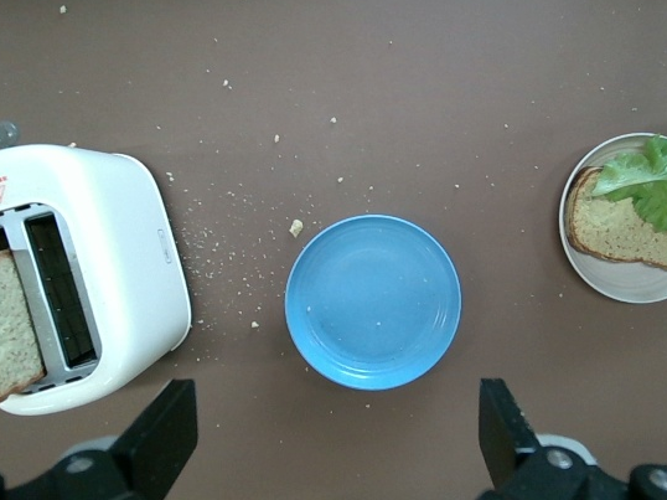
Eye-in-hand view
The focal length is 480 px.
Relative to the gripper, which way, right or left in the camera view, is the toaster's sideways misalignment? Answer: left
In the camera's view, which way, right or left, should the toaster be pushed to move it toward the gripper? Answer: right
